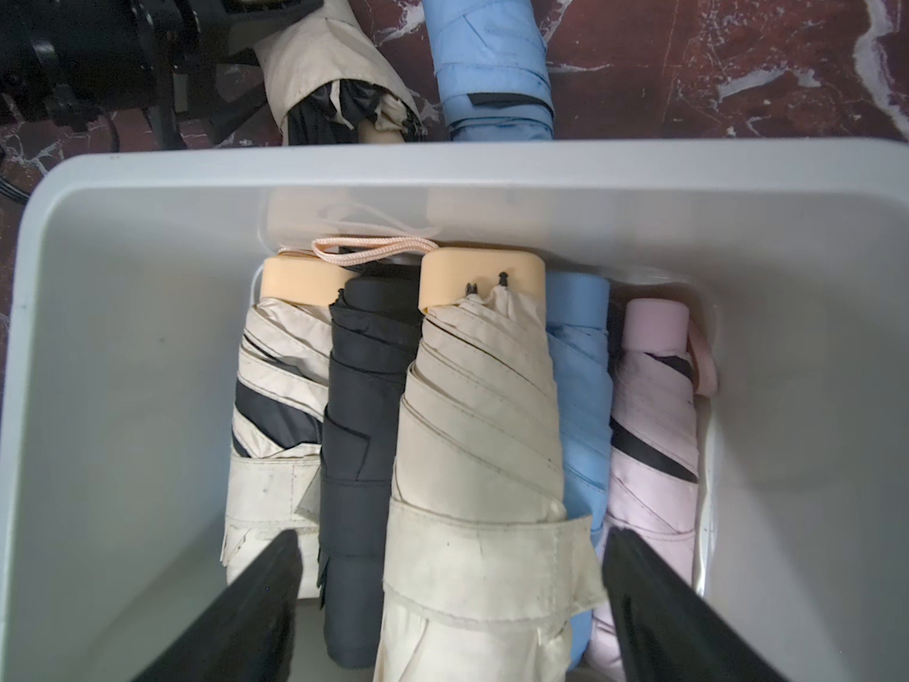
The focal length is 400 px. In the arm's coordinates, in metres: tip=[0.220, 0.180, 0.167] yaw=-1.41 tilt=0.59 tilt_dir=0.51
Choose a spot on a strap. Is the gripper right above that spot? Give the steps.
Strap: at (481, 562)
Going straight down, the gripper lands at: (483, 496)
Offset right in the image ≈ 0.000 m
Offset up in the image ≈ -0.019 m
Image right, in the arm's axes = (cos(yaw), sin(yaw)) = (cos(-1.41), sin(-1.41)) = (0.160, -0.987)
Image up, in the arm's axes = (-sin(yaw), cos(yaw)) = (0.987, 0.160)
Move = offset right × image right + offset up × image up = 0.000 × (0.160, -0.987) + (-0.019) × (0.987, 0.160) = (-0.019, -0.003) m
Goal = tip + move = (0.220, 0.180) + (-0.019, -0.003) = (0.201, 0.177) m
Distance to move = √((-0.019)² + (-0.003)²) = 0.019 m
Lined up (within 0.02 m)? 0.019 < 0.02, so yes
